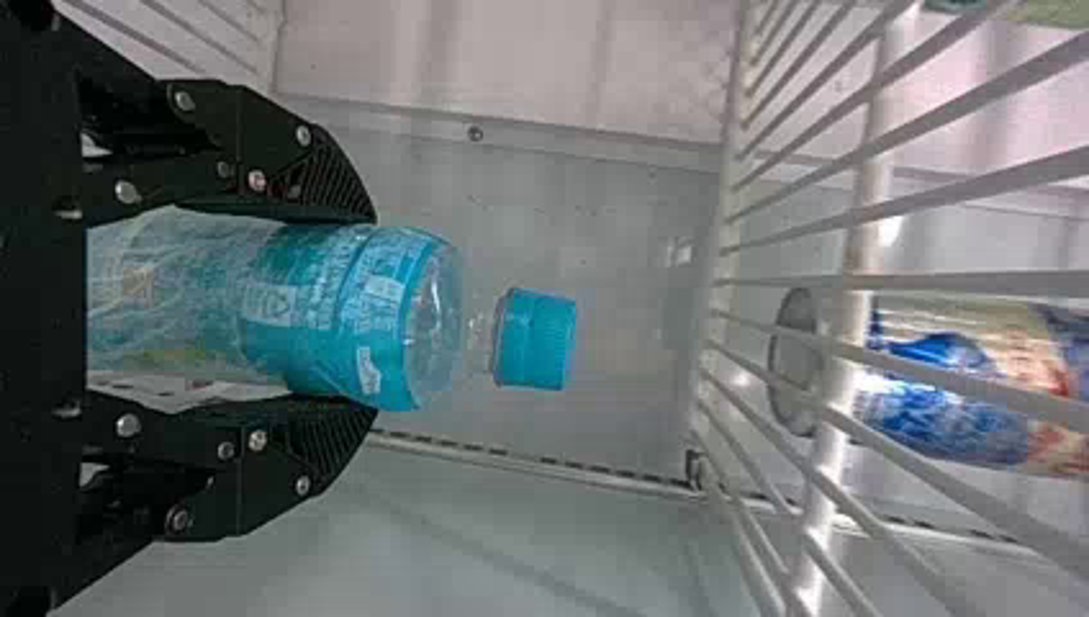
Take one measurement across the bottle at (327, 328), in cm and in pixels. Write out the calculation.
Physical size ≈ 5.0 cm
Edge pixels: (322, 394), (336, 228)
Size in pixels = √((336 - 322)² + (394 - 228)²) = 167 px
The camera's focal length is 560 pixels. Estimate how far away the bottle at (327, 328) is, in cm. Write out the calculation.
Distance from the camera = focal length · physical size / size in pixels = 560 · 5.0 / 167 = 16.8 cm
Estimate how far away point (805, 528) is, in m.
0.149
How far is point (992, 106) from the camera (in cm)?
29.3
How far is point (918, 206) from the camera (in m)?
0.113
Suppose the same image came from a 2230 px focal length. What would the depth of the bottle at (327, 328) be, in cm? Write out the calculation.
Distance from the camera = focal length · physical size / size in pixels = 2230 · 5.0 / 167 = 66.8 cm
